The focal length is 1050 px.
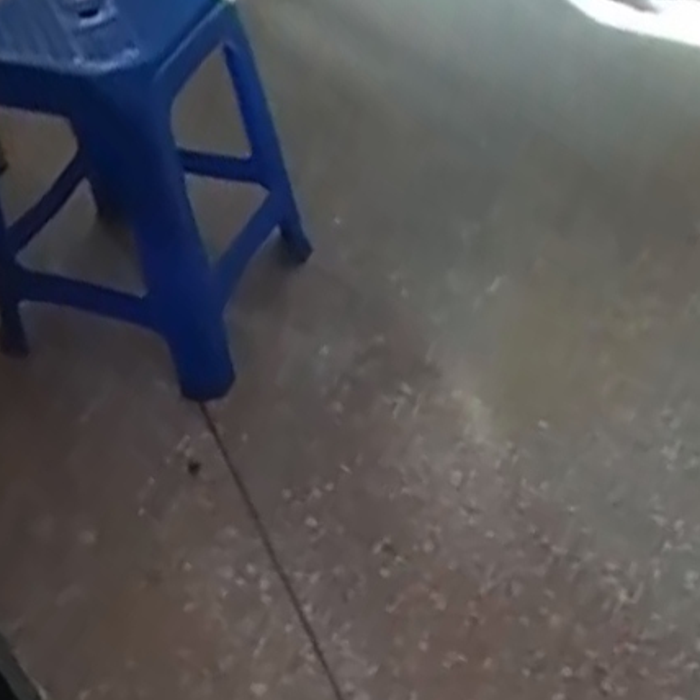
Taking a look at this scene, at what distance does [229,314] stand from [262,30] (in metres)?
0.873

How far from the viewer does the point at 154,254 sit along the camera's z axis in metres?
1.373

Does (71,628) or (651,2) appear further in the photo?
(651,2)

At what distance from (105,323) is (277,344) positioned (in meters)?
0.249

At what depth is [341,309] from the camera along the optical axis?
5.142ft

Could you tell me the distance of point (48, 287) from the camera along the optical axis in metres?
1.473

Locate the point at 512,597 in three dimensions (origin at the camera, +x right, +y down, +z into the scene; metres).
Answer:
(0.184, 0.280, 1.169)

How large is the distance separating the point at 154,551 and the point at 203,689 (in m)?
0.222

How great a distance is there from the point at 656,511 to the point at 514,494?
17.1 centimetres

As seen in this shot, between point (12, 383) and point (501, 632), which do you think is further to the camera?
point (12, 383)

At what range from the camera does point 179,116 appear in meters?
1.908

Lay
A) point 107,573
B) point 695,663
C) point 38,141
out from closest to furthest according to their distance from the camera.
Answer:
point 695,663
point 107,573
point 38,141

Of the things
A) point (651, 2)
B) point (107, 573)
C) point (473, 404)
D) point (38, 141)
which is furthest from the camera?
point (651, 2)

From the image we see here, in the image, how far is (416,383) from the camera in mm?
1443

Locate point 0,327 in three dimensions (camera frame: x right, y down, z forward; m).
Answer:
(-0.513, -0.032, 1.557)

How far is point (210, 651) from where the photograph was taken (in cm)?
118.8

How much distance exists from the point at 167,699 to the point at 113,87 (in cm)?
68.9

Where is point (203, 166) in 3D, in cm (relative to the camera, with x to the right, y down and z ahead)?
(-23.1, -28.9, 168.6)

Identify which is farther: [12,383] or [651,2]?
[651,2]

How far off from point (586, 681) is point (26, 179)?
4.147 feet

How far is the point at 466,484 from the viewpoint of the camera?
1298mm

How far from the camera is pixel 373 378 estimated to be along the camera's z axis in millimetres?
1438

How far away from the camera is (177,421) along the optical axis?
1.463 metres
